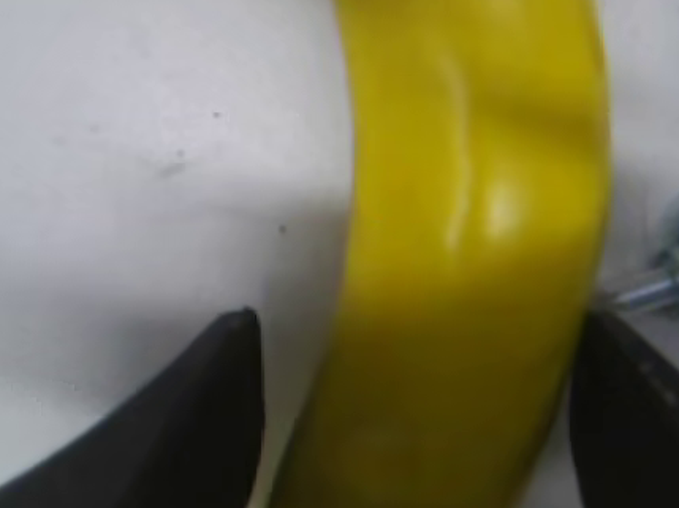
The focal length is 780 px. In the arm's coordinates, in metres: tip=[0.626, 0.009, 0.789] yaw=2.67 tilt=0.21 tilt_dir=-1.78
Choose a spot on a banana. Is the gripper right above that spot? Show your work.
Banana: at (464, 124)
Spot straight below the gripper: (417, 386)
Offset right in the picture ≈ 0.005 m
Offset up in the picture ≈ 0.042 m
Picture right, in the arm's axes = (cos(yaw), sin(yaw)) = (cos(2.67), sin(2.67)) = (-0.891, 0.454)
Picture up, in the arm's axes = (-sin(yaw), cos(yaw)) = (-0.454, -0.891)
Move = offset right * picture right + offset up * picture up = 0.005 * (-0.891, 0.454) + 0.042 * (-0.454, -0.891) = (-0.024, -0.035) m
New position = tip + move = (0.626, 0.009) + (-0.024, -0.035) = (0.602, -0.026) m
Length of the move = sqrt((-0.024)^2 + (-0.035)^2) = 0.042 m
Lined up (within 0.02 m)? 0.042 >= 0.02, so no
